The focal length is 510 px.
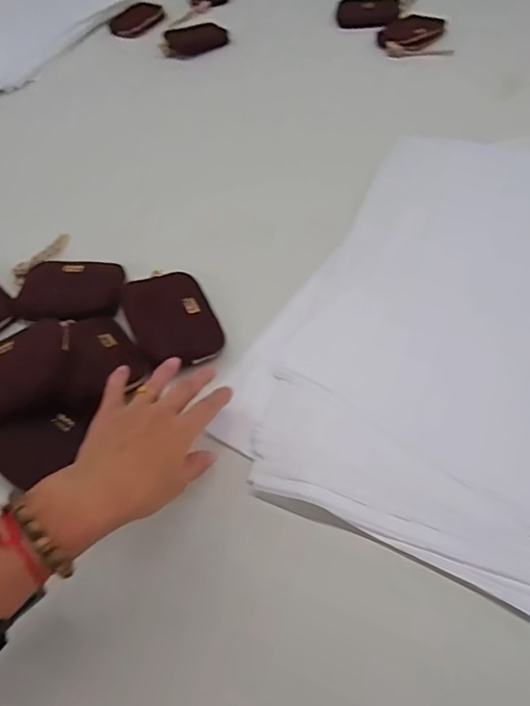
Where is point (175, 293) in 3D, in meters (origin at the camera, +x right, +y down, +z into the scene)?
(-0.093, -0.060, 0.521)

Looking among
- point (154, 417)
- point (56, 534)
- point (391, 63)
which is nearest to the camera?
point (56, 534)

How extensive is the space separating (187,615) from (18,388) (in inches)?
9.45

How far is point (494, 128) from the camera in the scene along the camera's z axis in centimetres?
74.1

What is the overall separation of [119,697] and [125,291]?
357mm

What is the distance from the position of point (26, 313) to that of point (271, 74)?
0.596 m

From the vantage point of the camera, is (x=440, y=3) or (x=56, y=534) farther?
(x=440, y=3)

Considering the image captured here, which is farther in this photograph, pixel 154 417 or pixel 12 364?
pixel 12 364

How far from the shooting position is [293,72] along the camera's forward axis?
868 mm

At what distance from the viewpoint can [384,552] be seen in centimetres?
37.3

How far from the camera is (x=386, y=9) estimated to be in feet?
3.017

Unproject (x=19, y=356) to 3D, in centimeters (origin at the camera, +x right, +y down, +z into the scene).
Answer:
(-21.9, 0.4, 44.8)

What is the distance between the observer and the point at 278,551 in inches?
15.45

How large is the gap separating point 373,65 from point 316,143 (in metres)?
0.164

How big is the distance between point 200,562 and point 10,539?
0.518 ft

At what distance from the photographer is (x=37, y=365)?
446 millimetres

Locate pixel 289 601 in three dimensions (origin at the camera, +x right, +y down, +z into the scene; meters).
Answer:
(0.018, 0.186, 0.377)

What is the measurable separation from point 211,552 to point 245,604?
0.046 m

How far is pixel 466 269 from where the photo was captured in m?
0.581

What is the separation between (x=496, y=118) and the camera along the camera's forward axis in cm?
74.8

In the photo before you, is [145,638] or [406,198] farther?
[406,198]

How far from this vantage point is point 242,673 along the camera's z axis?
0.358 metres

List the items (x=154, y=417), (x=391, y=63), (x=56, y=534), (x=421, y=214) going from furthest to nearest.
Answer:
(x=391, y=63) > (x=421, y=214) > (x=154, y=417) > (x=56, y=534)
